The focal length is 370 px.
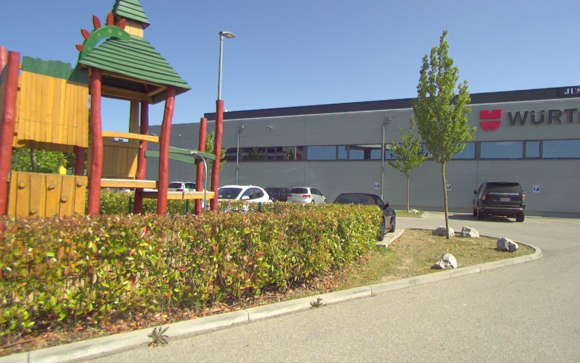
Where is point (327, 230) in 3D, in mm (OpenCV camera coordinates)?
(550, 693, 5371)

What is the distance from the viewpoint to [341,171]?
89.5 feet

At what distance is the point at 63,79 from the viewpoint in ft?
18.9

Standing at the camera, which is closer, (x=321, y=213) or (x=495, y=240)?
(x=321, y=213)

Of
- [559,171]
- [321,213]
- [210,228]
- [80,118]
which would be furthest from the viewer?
[559,171]

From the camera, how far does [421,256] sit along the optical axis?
26.6 feet

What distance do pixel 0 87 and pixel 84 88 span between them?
3.64 feet

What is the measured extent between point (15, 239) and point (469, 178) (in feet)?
82.2

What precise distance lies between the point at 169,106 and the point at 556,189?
23.7 m

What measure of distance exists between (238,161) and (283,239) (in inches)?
1036

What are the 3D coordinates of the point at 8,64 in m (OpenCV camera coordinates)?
(-4.12, -1.64, 5.32)

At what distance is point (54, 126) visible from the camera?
575cm

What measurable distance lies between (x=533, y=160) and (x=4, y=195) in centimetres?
2578

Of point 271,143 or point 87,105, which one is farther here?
point 271,143

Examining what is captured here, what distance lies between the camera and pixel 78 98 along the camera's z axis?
19.4 feet

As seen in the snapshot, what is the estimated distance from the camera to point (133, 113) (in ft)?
25.5

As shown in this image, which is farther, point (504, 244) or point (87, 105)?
point (504, 244)

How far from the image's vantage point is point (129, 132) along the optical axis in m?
7.74

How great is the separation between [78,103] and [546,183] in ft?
82.4

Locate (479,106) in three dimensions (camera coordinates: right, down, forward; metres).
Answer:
(12.26, -4.63, 23.80)

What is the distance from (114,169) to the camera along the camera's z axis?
752 cm

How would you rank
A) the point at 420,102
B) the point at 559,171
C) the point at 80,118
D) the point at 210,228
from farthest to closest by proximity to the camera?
the point at 559,171, the point at 420,102, the point at 80,118, the point at 210,228

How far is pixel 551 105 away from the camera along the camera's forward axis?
22328 mm
